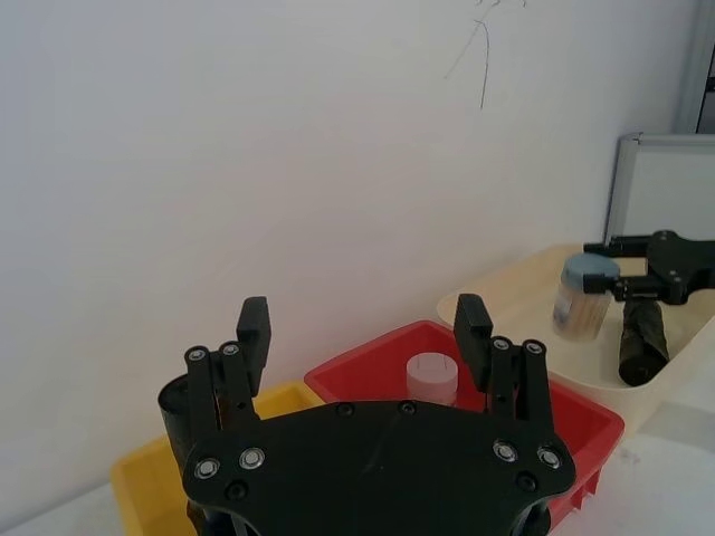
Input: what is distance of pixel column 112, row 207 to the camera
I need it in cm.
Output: Approx. 38.2cm.
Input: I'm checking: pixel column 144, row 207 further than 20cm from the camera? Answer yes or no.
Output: Yes.
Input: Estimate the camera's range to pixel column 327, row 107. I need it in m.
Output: Approx. 0.480m.
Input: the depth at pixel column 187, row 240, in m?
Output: Approx. 0.429m.
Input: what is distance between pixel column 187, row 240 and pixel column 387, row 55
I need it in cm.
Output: Approx. 30.8cm.
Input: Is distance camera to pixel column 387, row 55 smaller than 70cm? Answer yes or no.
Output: Yes.
